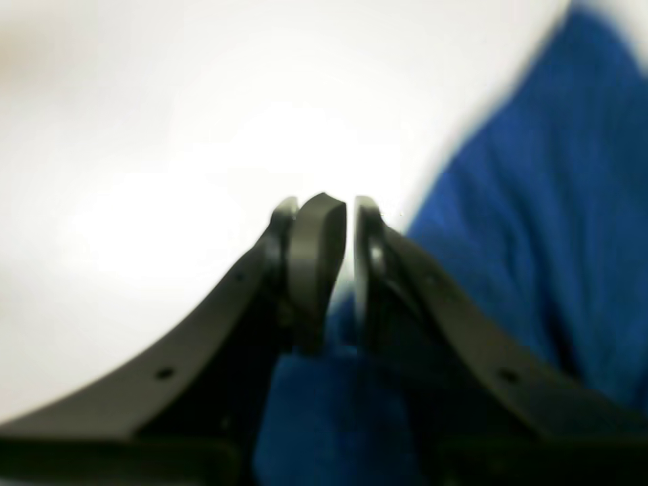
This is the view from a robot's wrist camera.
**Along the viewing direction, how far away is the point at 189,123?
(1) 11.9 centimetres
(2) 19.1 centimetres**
(2)

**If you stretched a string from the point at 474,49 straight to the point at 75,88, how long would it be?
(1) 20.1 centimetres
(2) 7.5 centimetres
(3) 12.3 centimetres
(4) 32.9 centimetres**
(1)

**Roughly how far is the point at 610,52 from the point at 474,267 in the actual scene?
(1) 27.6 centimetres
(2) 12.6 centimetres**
(2)

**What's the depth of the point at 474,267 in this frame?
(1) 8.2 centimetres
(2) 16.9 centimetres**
(2)

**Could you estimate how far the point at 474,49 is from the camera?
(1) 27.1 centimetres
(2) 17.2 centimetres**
(2)

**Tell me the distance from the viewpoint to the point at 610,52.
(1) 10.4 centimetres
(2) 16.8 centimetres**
(2)

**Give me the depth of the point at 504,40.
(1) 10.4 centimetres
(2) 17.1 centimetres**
(2)

